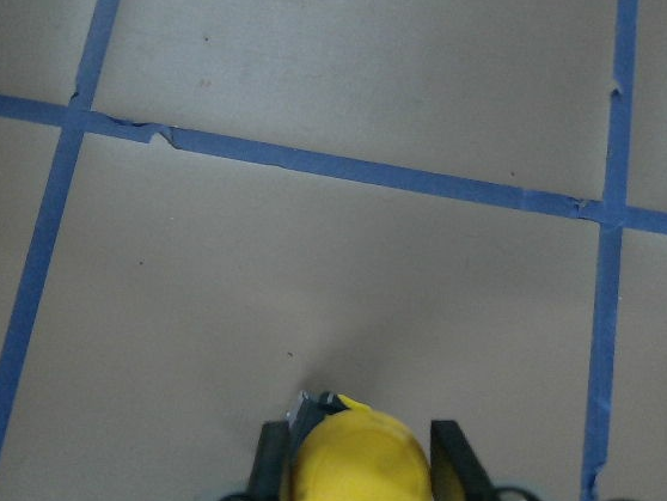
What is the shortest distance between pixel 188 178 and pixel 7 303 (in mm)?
90

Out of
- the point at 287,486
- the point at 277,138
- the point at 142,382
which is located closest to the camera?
the point at 287,486

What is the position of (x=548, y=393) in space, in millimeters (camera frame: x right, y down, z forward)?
(88, 59, 231)

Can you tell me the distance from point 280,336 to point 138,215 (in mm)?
80

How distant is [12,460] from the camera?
0.702ft

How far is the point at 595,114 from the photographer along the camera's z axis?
10.13 inches

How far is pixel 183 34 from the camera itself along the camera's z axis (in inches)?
10.01

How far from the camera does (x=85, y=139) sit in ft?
0.79

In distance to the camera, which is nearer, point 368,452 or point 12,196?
point 368,452

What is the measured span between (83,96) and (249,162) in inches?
3.17

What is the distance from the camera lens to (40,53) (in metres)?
0.25

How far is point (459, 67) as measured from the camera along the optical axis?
258 mm

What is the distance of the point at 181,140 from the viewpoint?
244mm

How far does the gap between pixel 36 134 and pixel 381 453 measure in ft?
0.66

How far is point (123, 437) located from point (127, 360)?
3.0 centimetres

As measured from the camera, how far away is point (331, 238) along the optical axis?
0.24 meters

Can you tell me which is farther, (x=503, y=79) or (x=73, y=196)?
(x=503, y=79)

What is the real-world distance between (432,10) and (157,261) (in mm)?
171

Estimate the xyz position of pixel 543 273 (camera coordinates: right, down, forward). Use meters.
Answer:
(0.090, 0.010, 0.241)

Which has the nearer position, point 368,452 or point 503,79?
point 368,452

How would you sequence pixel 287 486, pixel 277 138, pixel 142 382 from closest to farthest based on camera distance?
pixel 287 486
pixel 142 382
pixel 277 138

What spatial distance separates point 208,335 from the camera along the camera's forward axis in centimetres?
22.8

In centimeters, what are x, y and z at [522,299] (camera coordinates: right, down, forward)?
(8.0, 2.1, 23.8)
